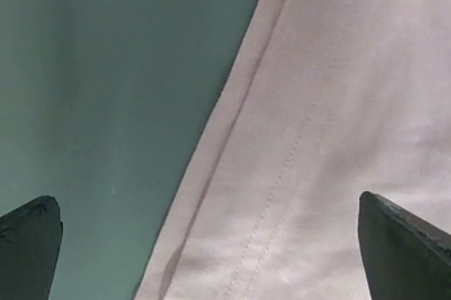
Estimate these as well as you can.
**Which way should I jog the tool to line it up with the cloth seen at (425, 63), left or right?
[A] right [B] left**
A

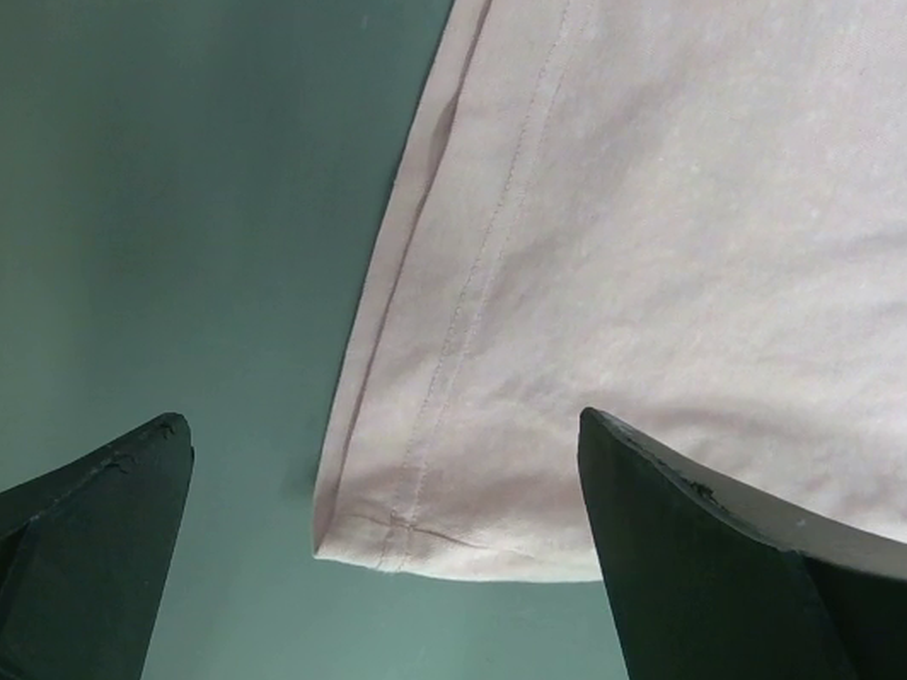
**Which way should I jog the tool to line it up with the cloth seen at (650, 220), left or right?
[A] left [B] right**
B

